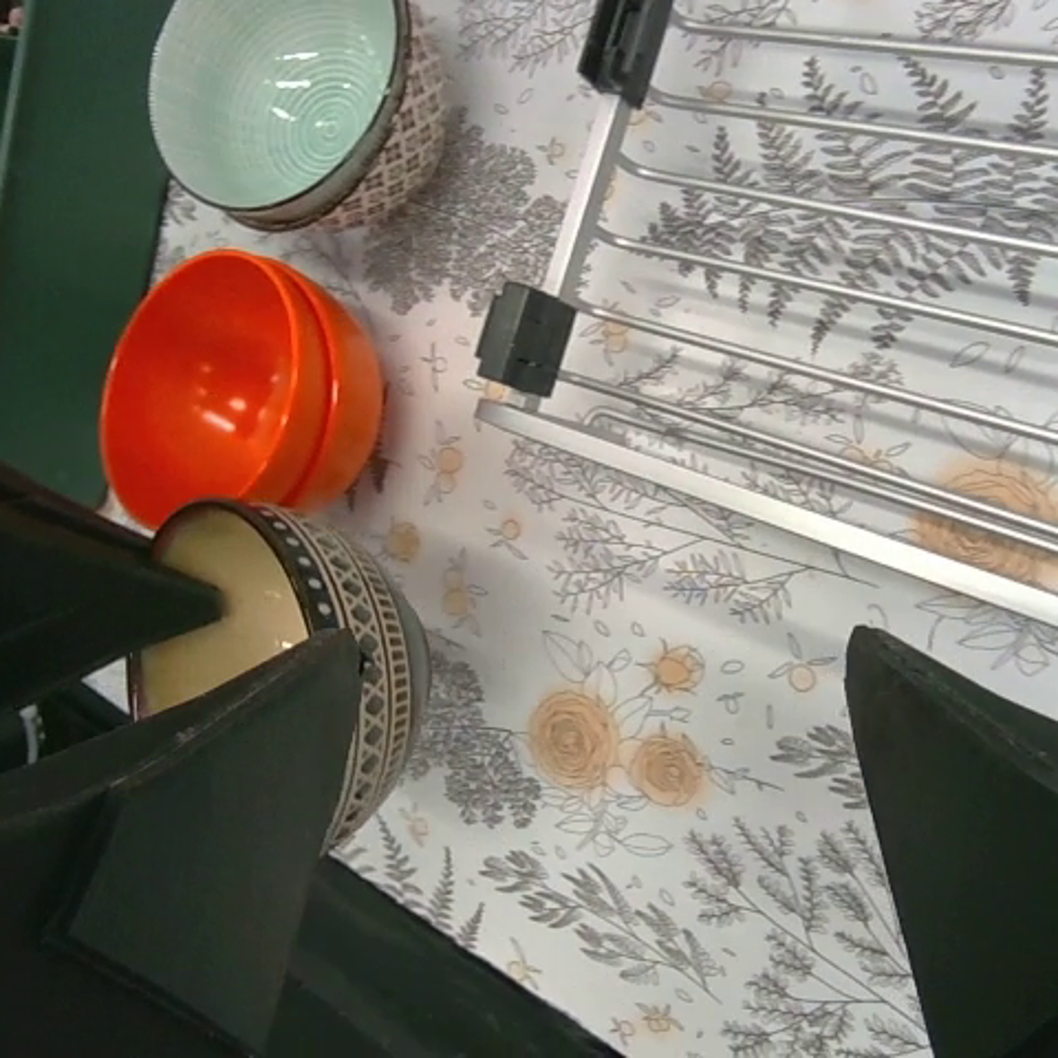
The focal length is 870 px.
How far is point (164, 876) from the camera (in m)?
0.085
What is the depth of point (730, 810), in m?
0.314
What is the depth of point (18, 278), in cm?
39.9
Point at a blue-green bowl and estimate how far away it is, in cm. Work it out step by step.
Location: (281, 91)
Endpoints: (150, 115), (441, 115)
Span in the image = 441 - 150 = 291 px
Real span ≈ 11.5 cm
Distance = focal length * real span / span in the image = 870 * 11.5 / 291 = 34.4 cm
